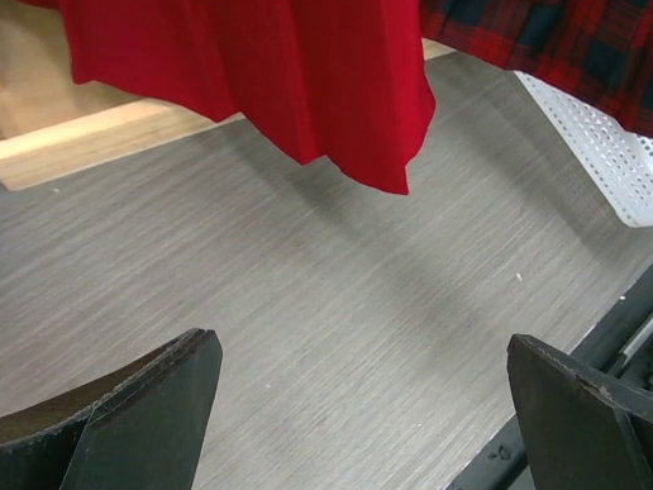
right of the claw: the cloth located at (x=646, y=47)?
yep
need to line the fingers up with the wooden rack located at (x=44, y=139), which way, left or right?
left
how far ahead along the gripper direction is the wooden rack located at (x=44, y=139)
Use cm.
25.7 centimeters
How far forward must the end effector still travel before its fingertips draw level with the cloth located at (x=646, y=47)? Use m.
0.333 meters
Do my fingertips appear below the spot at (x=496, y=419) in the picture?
nope
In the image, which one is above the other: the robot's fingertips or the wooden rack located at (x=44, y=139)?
the wooden rack located at (x=44, y=139)
